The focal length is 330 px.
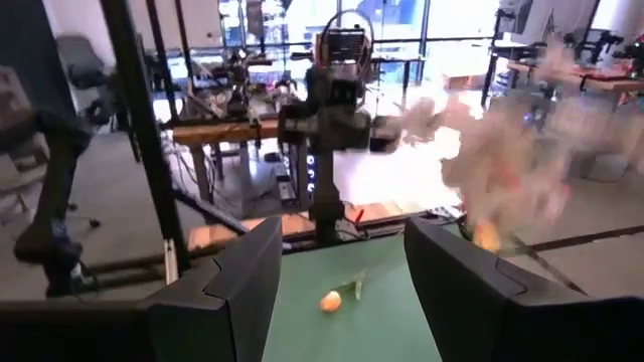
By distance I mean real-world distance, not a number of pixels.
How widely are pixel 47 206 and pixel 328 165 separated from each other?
0.608 m

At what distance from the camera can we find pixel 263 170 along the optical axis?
9.426 feet

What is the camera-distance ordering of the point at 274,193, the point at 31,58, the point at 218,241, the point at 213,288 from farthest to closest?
the point at 31,58 > the point at 274,193 > the point at 218,241 > the point at 213,288

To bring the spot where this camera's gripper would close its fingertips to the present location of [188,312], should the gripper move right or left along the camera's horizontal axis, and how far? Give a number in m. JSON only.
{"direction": "left", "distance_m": 0.028}

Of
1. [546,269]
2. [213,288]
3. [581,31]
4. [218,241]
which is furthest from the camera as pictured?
[581,31]

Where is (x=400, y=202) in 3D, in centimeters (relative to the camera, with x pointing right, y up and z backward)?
(25.0, -7.6, -102.7)

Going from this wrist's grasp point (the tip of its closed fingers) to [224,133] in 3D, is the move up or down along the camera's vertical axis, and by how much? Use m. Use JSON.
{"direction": "up", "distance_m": 0.255}

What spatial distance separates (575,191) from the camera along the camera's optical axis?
2742mm

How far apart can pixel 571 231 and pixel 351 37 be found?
3024 millimetres

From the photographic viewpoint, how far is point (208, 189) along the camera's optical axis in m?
1.886

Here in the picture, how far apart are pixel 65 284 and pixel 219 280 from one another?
862 millimetres

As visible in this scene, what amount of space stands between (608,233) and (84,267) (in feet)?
9.583

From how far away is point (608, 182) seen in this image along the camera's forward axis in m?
2.892

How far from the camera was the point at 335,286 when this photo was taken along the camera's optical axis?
73.5cm

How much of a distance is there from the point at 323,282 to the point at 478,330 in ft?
2.318

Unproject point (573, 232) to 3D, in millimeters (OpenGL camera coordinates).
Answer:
(1738, -375, -2229)

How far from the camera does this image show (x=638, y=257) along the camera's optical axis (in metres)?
2.025

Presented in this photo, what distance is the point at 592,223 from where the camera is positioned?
233.4cm

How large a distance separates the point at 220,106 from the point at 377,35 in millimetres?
3185

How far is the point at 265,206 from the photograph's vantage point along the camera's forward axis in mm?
2342

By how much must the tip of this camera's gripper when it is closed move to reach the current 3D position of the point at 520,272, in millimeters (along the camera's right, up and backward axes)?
(32, -1, 41)

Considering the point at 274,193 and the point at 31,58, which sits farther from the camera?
the point at 31,58

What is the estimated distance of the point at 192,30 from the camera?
319.3 centimetres

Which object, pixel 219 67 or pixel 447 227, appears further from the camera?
pixel 219 67

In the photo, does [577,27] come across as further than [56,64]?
Yes

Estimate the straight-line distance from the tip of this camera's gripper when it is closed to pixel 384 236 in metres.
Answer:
0.805

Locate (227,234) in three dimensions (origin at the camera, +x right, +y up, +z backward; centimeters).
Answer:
(-25.4, -15.3, -88.6)
